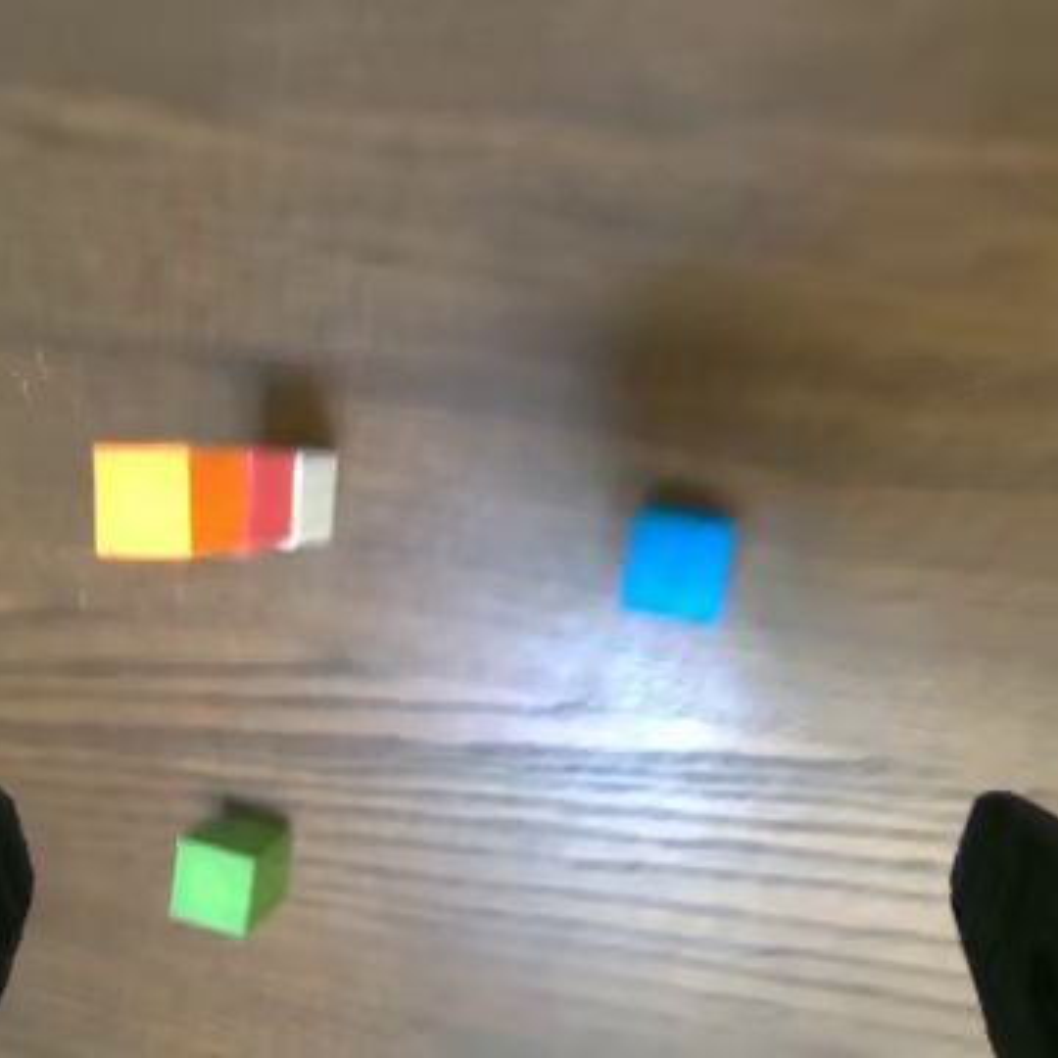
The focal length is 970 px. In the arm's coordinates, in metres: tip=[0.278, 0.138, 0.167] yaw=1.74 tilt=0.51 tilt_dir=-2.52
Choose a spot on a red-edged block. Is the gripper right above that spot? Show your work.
Red-edged block: at (274, 465)
Spot straight below the gripper: (650, 626)
Gap right in the image ~ -0.098 m
Gap up in the image ~ 0.043 m
Image right, in the arm's axes = (cos(yaw), sin(yaw)) = (cos(1.74), sin(1.74)) = (-0.168, 0.986)
Image up, in the arm's axes = (-sin(yaw), cos(yaw)) = (-0.986, -0.168)
Move = gap right * image right + gap up * image up = -0.098 * (-0.168, 0.986) + 0.043 * (-0.986, -0.168) = (-0.026, -0.104) m
Target = tip + move = (0.278, 0.138) + (-0.026, -0.104) = (0.252, 0.034) m
Length of the move = sqrt((-0.026)**2 + (-0.104)**2) = 0.107 m
Lined up (within 0.02 m)? 0.107 >= 0.02, so no
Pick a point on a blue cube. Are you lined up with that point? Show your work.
Blue cube: at (680, 562)
Spot straight below the gripper: (650, 626)
Gap right in the image ~ 0.010 m
Gap up in the image ~ 0.021 m
Image right, in the arm's axes = (cos(yaw), sin(yaw)) = (cos(1.74), sin(1.74)) = (-0.168, 0.986)
Image up, in the arm's axes = (-sin(yaw), cos(yaw)) = (-0.986, -0.168)
Move = gap right * image right + gap up * image up = 0.010 * (-0.168, 0.986) + 0.021 * (-0.986, -0.168) = (-0.022, 0.006) m
Target = tip + move = (0.278, 0.138) + (-0.022, 0.006) = (0.256, 0.144) m
Length of the move = sqrt((-0.022)**2 + 0.006**2) = 0.023 m
Lined up (within 0.02 m)? 0.023 >= 0.02, so no
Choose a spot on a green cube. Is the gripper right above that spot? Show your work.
Green cube: at (236, 853)
Spot straight below the gripper: (650, 626)
Gap right in the image ~ -0.119 m
Gap up in the image ~ -0.073 m
Image right, in the arm's axes = (cos(yaw), sin(yaw)) = (cos(1.74), sin(1.74)) = (-0.168, 0.986)
Image up, in the arm's axes = (-sin(yaw), cos(yaw)) = (-0.986, -0.168)
Move = gap right * image right + gap up * image up = -0.119 * (-0.168, 0.986) + (-0.073) * (-0.986, -0.168) = (0.092, -0.105) m
Target = tip + move = (0.278, 0.138) + (0.092, -0.105) = (0.370, 0.033) m
Length of the move = sqrt(0.092**2 + (-0.105)**2) = 0.140 m
Lined up (within 0.02 m)? 0.140 >= 0.02, so no
